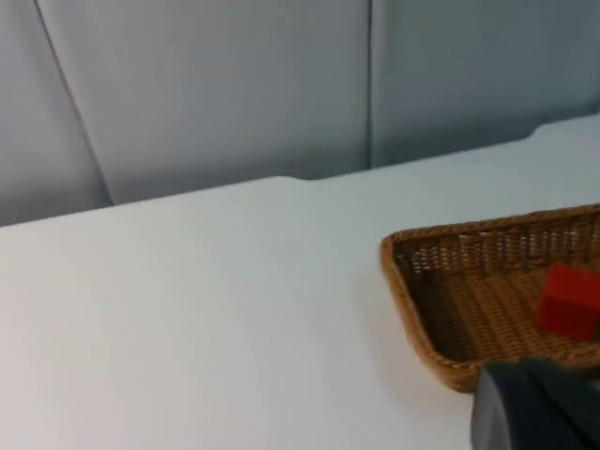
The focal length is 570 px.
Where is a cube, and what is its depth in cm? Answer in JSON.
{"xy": [571, 301], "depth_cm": 54.5}
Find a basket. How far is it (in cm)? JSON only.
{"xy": [403, 291], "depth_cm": 56.3}
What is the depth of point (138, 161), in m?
0.835
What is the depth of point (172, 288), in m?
0.669
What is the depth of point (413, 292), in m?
0.627
